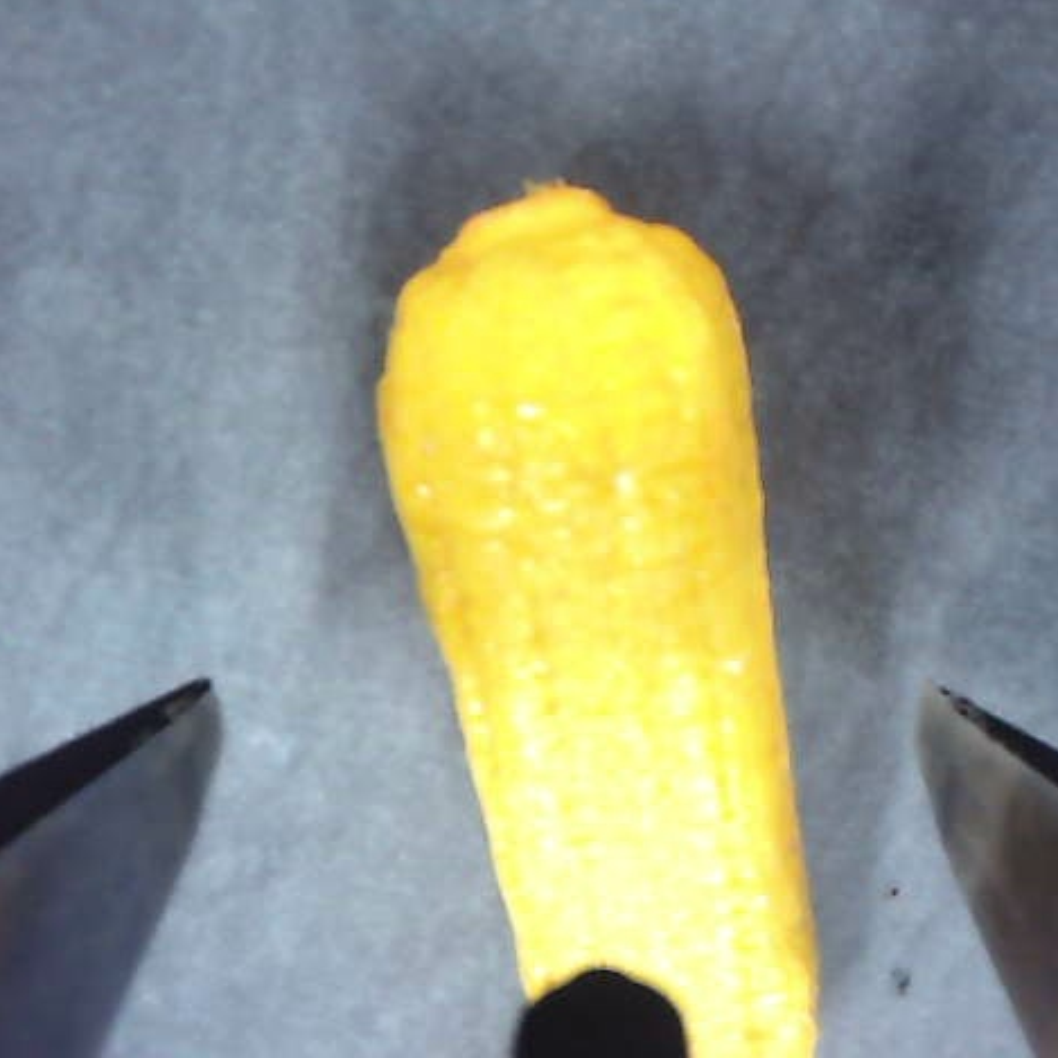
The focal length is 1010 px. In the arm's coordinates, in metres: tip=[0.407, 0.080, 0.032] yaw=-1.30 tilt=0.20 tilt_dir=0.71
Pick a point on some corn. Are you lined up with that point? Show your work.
Corn: pixel (605, 653)
Where the gripper would land: (587, 709)
Offset right in the image ~ 0.004 m
Offset up in the image ~ 0.015 m
Image right, in the arm's axes = (cos(yaw), sin(yaw)) = (cos(-1.30), sin(-1.30)) = (0.267, -0.964)
Image up, in the arm's axes = (-sin(yaw), cos(yaw)) = (0.964, 0.267)
Move = offset right * image right + offset up * image up = 0.004 * (0.267, -0.964) + 0.015 * (0.964, 0.267) = (0.016, 0.000) m
Target = tip + move = (0.407, 0.080) + (0.016, 0.000) = (0.423, 0.080) m
Distance to move = sqrt(0.016**2 + 0.000**2) = 0.016 m
Lined up (within 0.02 m)? 0.016 < 0.02, so yes
